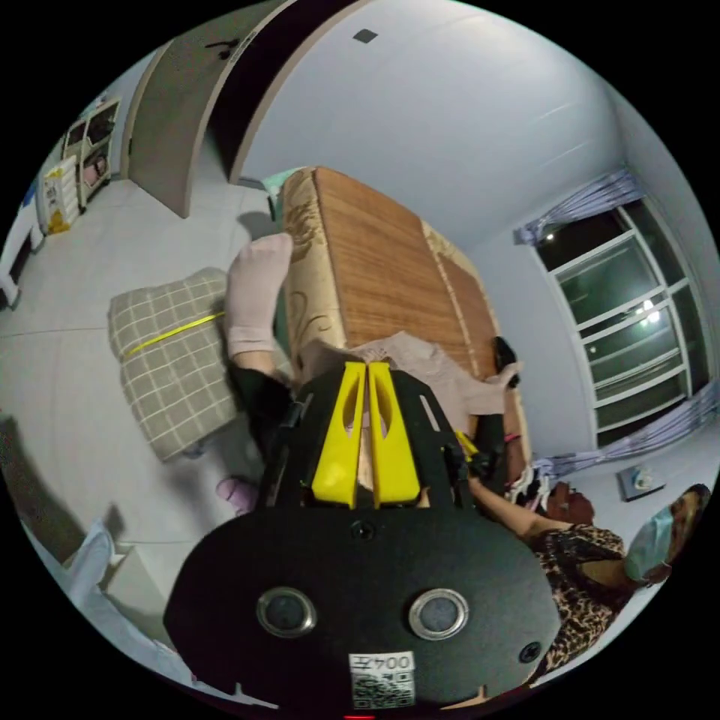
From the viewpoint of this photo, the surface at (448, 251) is 144 cm away.
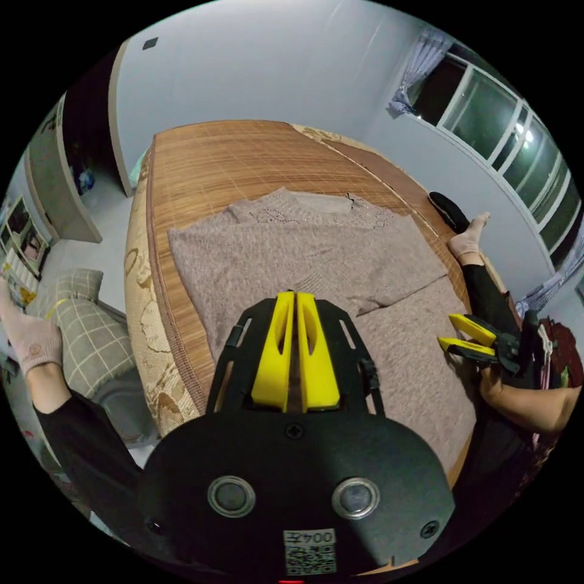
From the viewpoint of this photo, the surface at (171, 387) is 16 cm away.
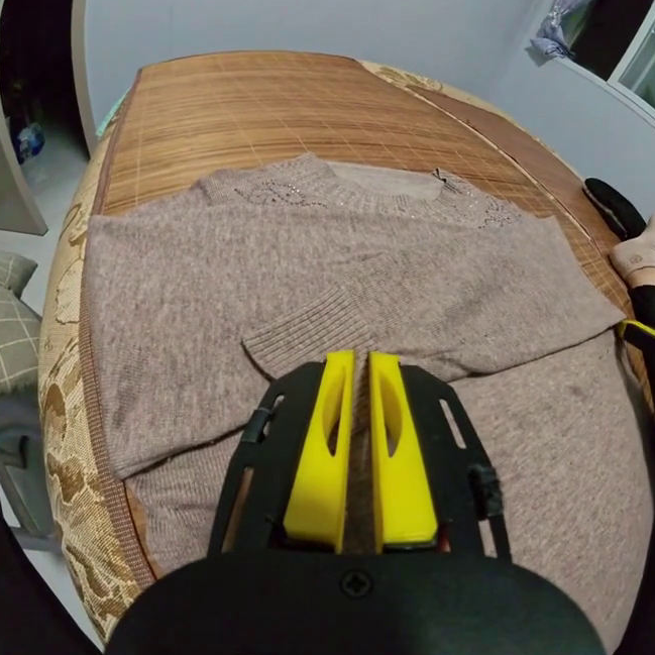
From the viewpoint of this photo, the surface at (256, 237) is 24 cm away.
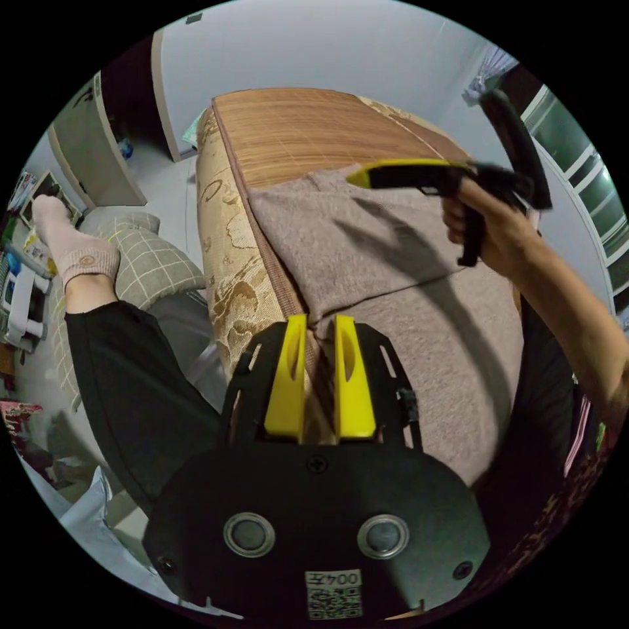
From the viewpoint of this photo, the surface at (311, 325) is 21 cm away.
